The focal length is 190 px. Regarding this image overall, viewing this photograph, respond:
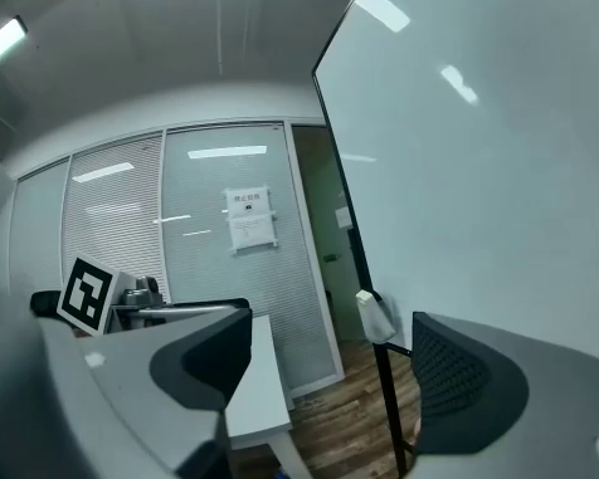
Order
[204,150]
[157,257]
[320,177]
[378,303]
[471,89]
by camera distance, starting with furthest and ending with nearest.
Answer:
[320,177], [204,150], [157,257], [378,303], [471,89]

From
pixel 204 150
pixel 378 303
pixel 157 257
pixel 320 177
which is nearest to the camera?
pixel 378 303

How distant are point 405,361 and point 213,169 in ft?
7.359

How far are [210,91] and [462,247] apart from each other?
87.42 inches

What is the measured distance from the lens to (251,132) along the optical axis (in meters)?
1.522

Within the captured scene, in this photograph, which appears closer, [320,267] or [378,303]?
[378,303]

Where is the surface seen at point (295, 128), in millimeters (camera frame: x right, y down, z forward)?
(-66, -1049, 1653)

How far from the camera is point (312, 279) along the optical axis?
1.462 metres

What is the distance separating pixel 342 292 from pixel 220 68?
2576 mm

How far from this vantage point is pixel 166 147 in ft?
4.462

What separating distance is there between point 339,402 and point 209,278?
1293 millimetres

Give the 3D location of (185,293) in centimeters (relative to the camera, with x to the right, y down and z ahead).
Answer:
(-81.5, 38.8, 127.7)

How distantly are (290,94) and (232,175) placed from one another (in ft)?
3.483

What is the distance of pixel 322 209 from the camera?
65.74 inches

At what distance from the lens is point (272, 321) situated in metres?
1.359

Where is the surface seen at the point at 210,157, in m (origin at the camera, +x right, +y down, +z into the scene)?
(-0.733, -0.645, 1.424)

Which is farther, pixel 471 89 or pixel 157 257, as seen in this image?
pixel 157 257

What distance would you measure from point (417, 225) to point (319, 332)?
1344 mm

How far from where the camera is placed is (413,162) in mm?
275

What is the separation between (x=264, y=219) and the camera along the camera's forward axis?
1438 millimetres

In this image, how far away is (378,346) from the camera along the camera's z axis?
0.449 m

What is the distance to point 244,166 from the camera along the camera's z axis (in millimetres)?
1470

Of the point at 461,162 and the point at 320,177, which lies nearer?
the point at 461,162
